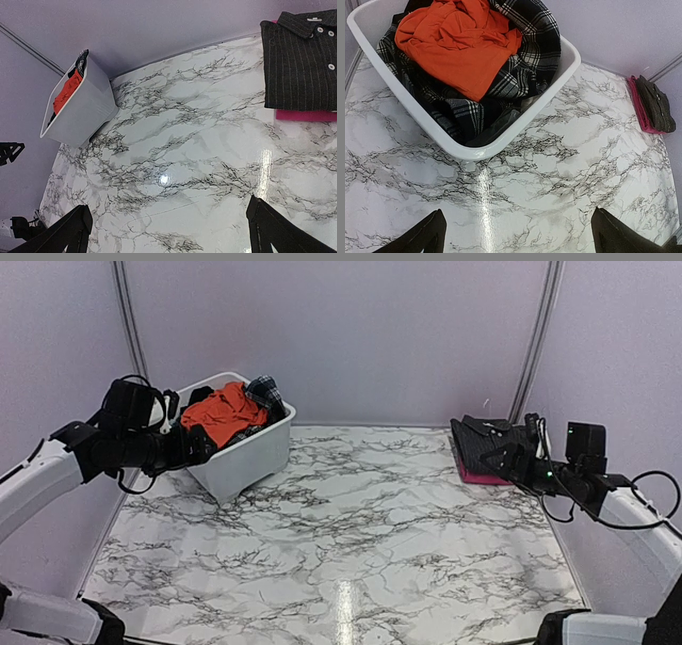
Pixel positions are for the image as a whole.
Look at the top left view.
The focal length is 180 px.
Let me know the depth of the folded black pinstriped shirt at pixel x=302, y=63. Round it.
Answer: Estimated at 21 cm.
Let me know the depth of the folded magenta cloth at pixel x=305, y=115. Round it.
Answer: Estimated at 23 cm.
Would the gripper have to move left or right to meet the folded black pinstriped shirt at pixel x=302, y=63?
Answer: Right for the folded black pinstriped shirt at pixel x=302, y=63.
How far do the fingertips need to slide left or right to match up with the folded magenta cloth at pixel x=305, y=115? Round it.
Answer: It's 22 cm to the right.
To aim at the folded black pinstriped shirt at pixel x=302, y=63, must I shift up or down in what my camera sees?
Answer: Up, in the camera frame.
